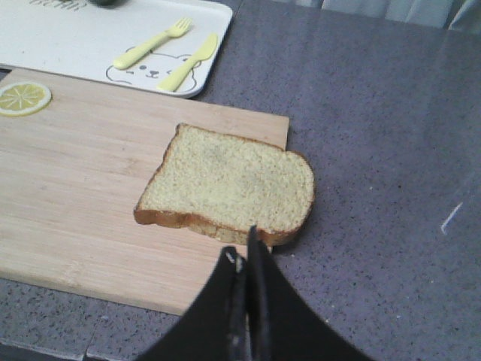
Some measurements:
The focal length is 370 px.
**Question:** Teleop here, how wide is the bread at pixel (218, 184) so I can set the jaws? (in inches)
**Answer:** ~5.5 in

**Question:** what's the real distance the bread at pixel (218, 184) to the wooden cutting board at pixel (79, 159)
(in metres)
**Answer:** ~0.137 m

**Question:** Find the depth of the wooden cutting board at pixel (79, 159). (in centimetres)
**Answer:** ~35.2 cm

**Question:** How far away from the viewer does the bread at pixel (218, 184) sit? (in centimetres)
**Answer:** ~32.7 cm

